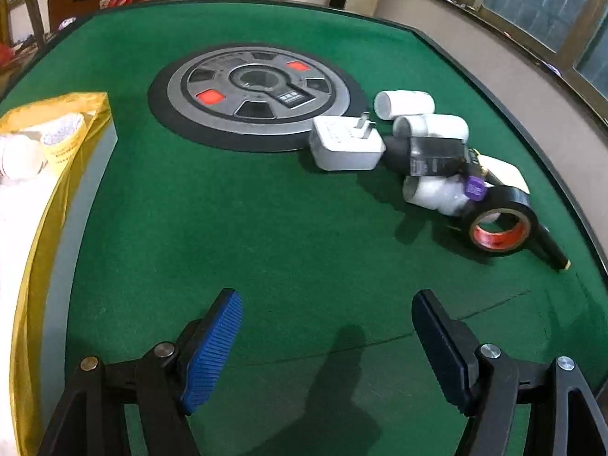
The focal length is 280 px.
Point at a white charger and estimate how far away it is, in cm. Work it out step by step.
Pixel: (343, 142)
Edges: (309, 145), (382, 140)
Span in pixels = sqrt((382 - 309)^2 + (145 - 140)^2) = 73 px
Real span: about 5.4 cm
Depth = focal length * real span / span in pixels = 280 * 5.4 / 73 = 20.7 cm
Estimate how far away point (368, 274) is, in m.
0.167
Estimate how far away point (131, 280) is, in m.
0.124
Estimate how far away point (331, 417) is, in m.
0.113
